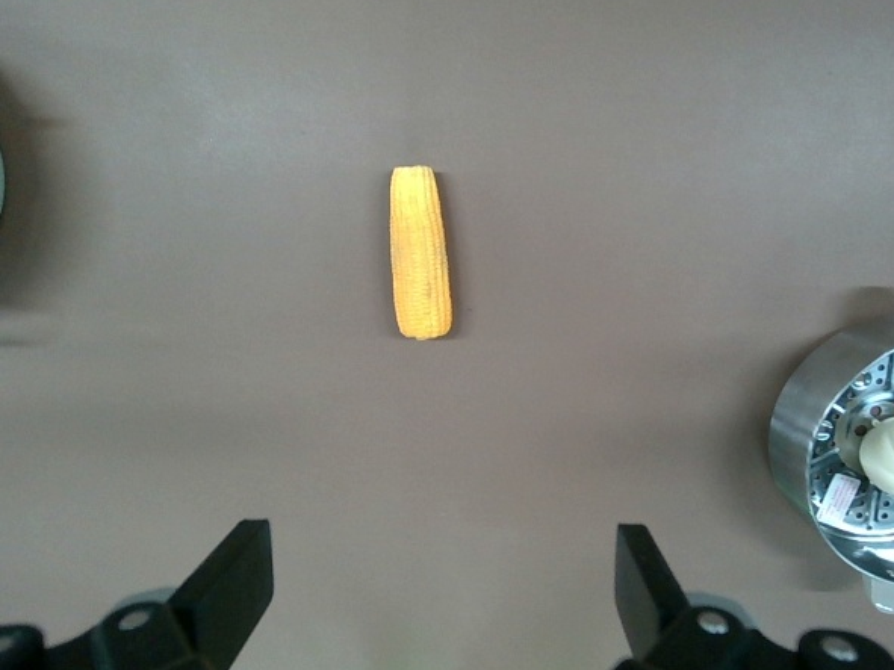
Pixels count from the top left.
Along the approach axis only, how far from the fingertips to the corn at 418,250? Roughly is fine. Answer: Roughly 36 cm.
Which side of the fingers is the corn at 418,250 on, and how far over? Roughly is fine. Answer: Maybe 5 cm left.
in gripper-cam coordinates, is the corn at 418,250 an up move or a down move? Answer: The answer is up.
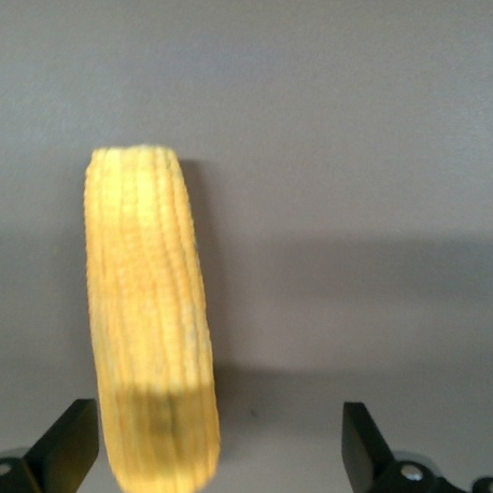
Which side of the fingers is the corn at 146,300 on, and how far over? Roughly is fine. Answer: Maybe 3 cm left.
in gripper-cam coordinates, is the corn at 146,300 an up move or a down move? Answer: The answer is up.
